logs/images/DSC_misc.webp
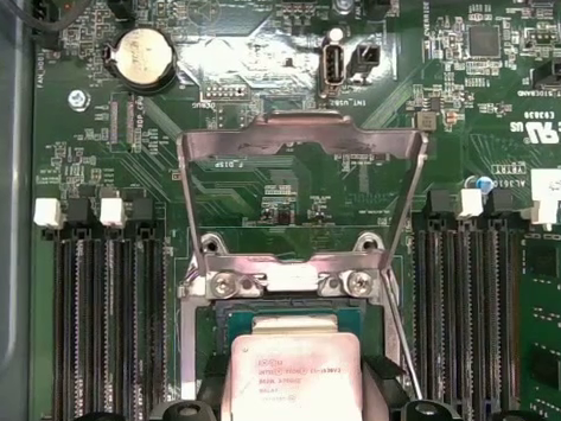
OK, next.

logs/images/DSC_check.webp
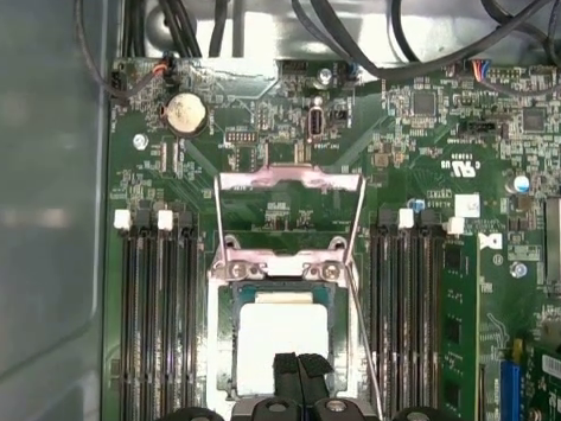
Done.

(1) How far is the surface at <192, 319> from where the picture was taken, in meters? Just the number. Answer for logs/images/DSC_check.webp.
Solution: 0.236
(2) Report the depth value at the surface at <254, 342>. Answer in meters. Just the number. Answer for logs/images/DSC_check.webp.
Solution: 0.231
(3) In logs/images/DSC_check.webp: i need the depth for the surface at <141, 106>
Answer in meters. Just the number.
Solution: 0.239
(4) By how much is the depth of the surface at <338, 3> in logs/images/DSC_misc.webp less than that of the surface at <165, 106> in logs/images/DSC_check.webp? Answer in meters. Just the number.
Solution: 0.065
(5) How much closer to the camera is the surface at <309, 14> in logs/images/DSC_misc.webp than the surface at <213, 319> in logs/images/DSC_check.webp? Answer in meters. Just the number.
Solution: 0.068
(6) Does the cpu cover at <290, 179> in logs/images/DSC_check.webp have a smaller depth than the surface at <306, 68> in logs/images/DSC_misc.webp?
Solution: No
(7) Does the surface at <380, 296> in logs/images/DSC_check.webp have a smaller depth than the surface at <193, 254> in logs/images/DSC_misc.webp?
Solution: No
